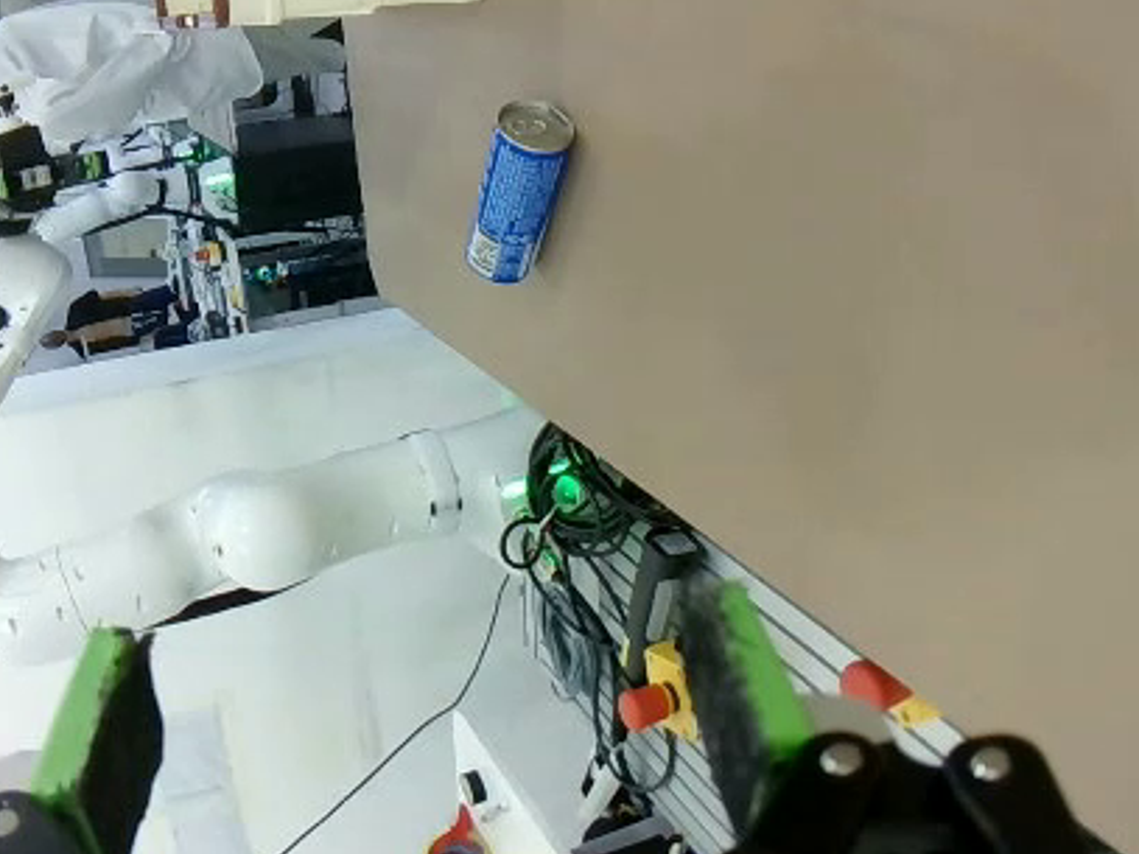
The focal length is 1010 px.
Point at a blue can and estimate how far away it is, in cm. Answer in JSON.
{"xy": [519, 194], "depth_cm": 66.1}
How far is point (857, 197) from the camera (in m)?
0.41
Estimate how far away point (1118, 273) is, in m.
0.29
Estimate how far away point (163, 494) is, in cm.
200.3
